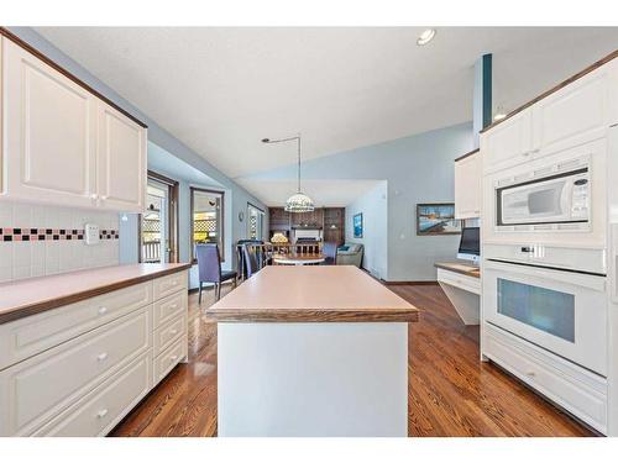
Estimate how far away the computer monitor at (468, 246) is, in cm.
309.2
